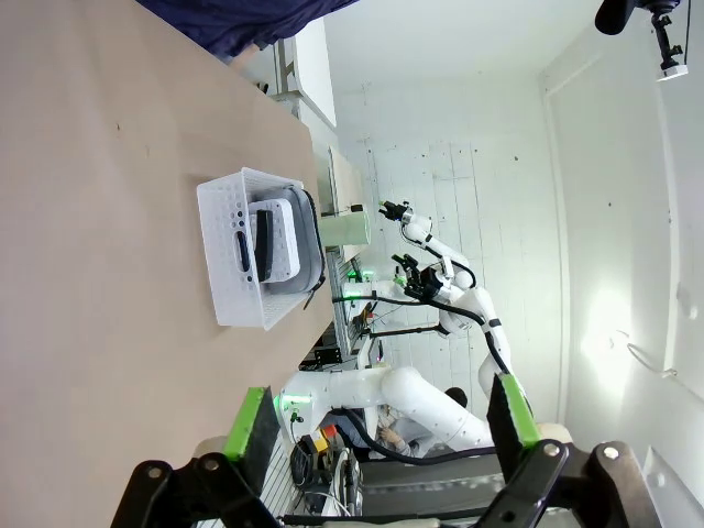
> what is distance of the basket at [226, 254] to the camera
50.5 centimetres.
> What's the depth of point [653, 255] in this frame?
213.0 centimetres.
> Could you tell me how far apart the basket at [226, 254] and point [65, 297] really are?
25.4 centimetres.
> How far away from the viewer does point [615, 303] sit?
271.6 centimetres.
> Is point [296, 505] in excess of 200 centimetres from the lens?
Nope.
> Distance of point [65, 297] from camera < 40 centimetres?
Yep.
